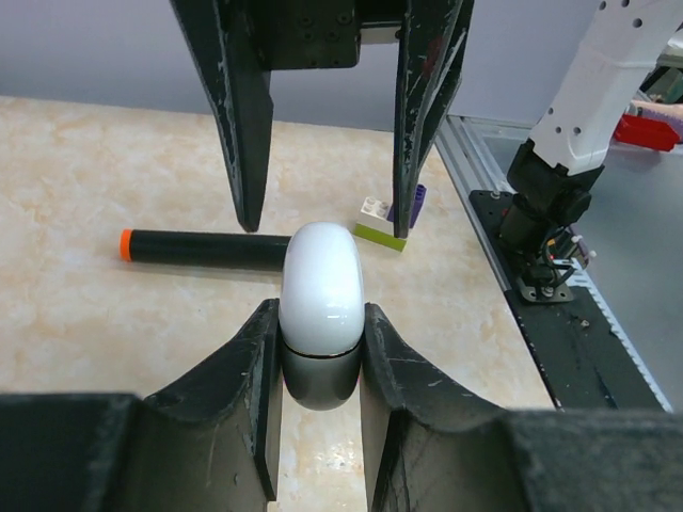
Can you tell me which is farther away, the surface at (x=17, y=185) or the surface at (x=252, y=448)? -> surface at (x=17, y=185)
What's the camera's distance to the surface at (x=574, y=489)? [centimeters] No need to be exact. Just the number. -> 3
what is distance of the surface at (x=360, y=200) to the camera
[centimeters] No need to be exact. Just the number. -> 62
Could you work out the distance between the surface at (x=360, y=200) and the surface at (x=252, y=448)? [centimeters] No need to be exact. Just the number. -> 55
